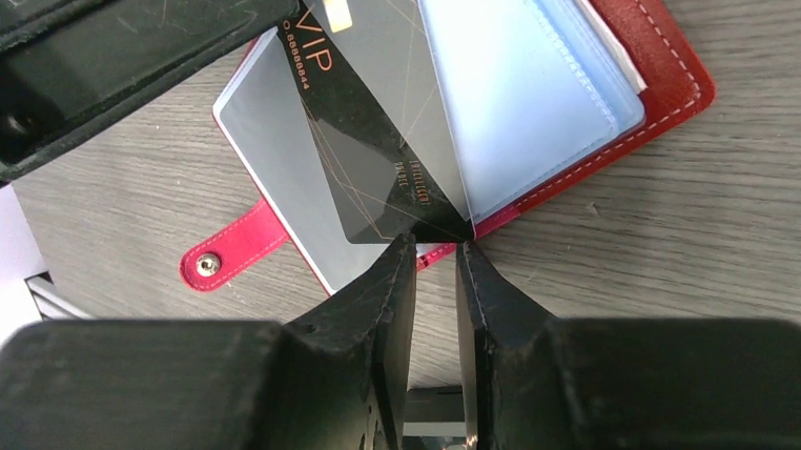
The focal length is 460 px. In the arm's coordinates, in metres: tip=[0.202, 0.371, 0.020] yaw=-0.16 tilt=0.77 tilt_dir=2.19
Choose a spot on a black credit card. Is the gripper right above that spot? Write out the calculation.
Black credit card: pixel (364, 135)
Where the gripper would land: (438, 248)
Offset right in the picture ≈ -0.023 m
Offset up in the picture ≈ 0.037 m
Picture right, in the arm's axes = (cos(yaw), sin(yaw)) = (cos(-0.16), sin(-0.16)) = (0.987, -0.159)
Picture up, in the arm's axes = (-sin(yaw), cos(yaw)) = (0.159, 0.987)
Move = offset right * picture right + offset up * picture up = -0.023 * (0.987, -0.159) + 0.037 * (0.159, 0.987) = (-0.017, 0.040) m
Goal = tip + move = (0.202, 0.371) + (-0.017, 0.040) = (0.185, 0.411) m
Distance to move = sqrt((-0.017)^2 + 0.040^2) = 0.043 m
Lined up (within 0.02 m)? 0.043 >= 0.02, so no
